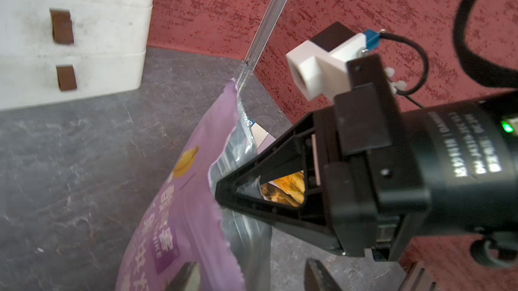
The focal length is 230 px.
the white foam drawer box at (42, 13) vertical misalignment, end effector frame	Up by 9.8cm.
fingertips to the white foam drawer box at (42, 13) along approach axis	24.8cm.
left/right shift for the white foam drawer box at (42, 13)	Left by 25.4cm.
